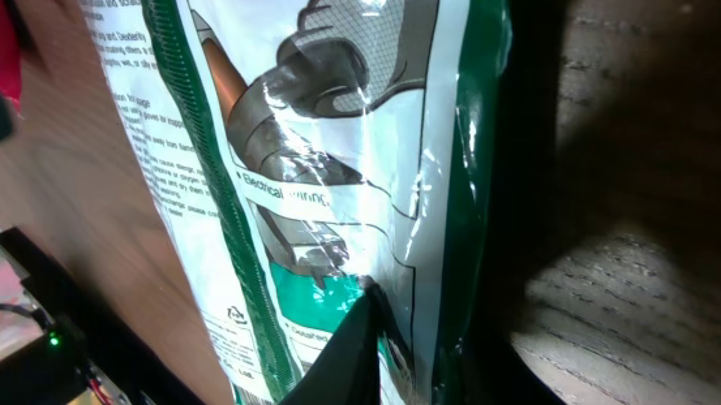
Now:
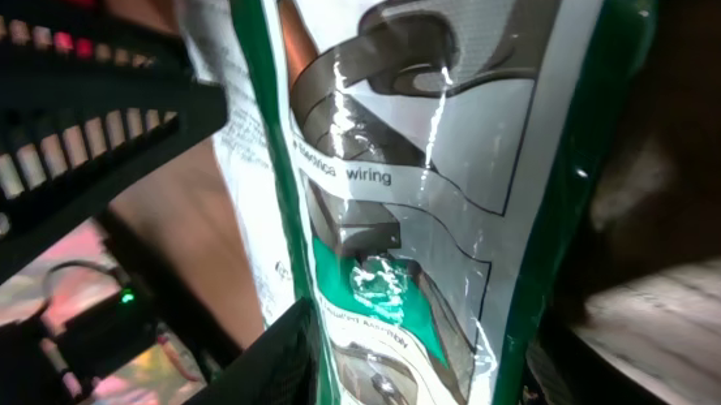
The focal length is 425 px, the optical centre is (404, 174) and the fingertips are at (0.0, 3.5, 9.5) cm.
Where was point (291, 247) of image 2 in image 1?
[245, 282]
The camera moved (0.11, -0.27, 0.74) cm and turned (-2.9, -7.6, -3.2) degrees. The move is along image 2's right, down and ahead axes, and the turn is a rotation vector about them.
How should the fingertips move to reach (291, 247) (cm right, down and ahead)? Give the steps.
In image 1: (245, 282)
Lens distortion: small
Corrected for the turn = (245, 282) rotated by (2.9, 7.6, 3.2) degrees = (303, 249)
Parallax in x = 303 - 291 = 12 px
Pixels from centre = 303 - 404 = -101 px
Depth = (focal length · move right - pixels from centre · move ahead) / parallax = (425 · 0.11 - (-101) · 0.74) / 12 = (46.75 - (-74.74)) / 12 = 121.49 / 12 = 10.1 cm
Right of the camera = (x - centre x) · depth / focal length = (291 - 404) · 10.1 / 425 = -2.7 cm
Down from the camera = (y - centre y) · depth / focal length = (247 - 174) · 10.1 / 425 = 1.7 cm
From the fingertips = (right, down, depth) - fingertips = (-2.7, 1.7, 10.1) - (0.0, 3.5, 9.5) = (-2.7, -1.8, 0.6) cm
If I closed now, would that point be between the fingertips? maybe
